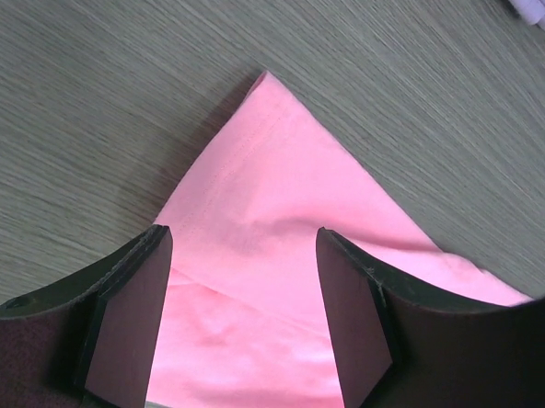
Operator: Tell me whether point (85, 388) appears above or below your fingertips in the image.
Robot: below
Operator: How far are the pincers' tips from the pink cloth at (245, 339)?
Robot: approximately 13.0 centimeters
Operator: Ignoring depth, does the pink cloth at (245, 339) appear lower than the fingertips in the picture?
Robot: yes
